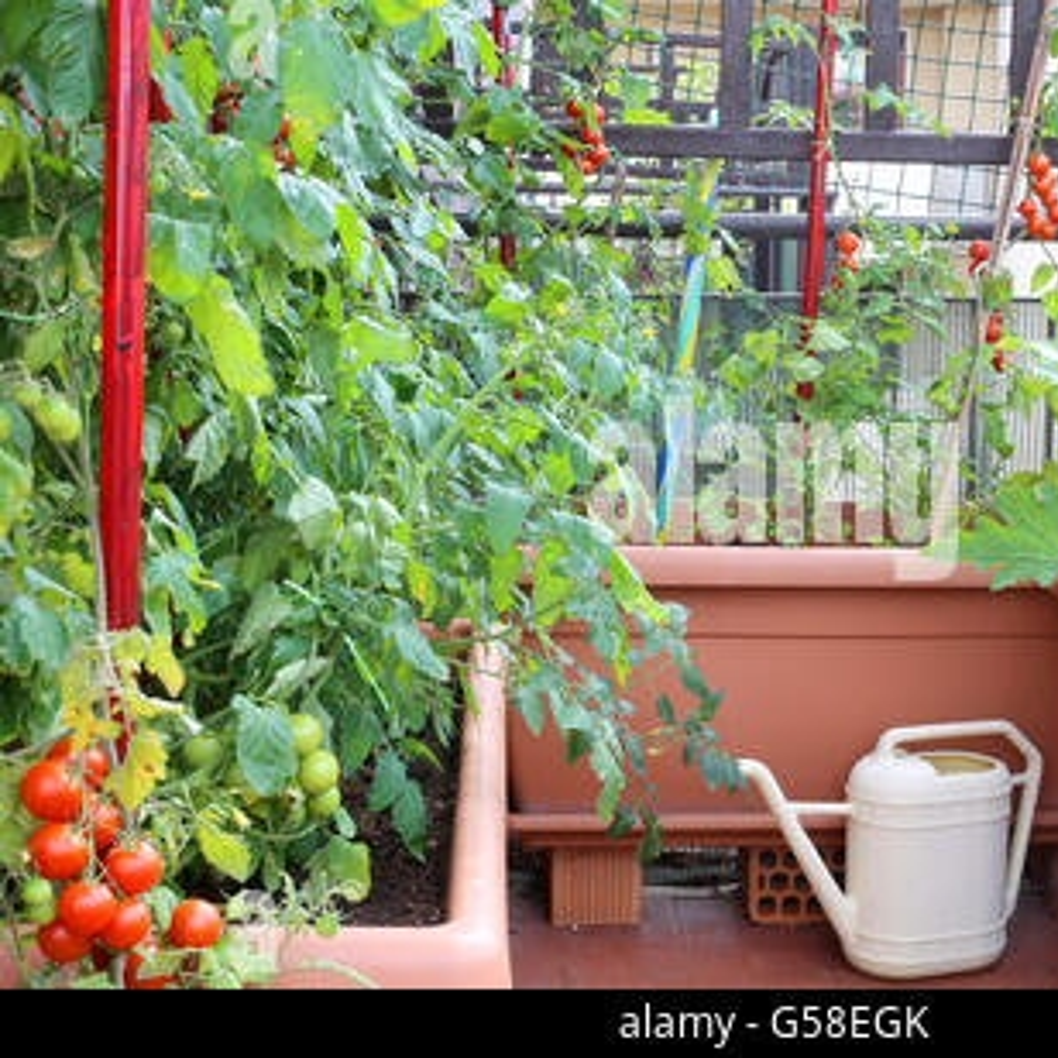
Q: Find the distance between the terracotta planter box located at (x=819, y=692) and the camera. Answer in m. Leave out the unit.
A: 3.72
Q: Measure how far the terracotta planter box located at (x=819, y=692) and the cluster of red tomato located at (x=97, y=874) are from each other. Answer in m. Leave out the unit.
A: 1.57
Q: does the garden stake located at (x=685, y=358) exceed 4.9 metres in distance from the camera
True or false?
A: False
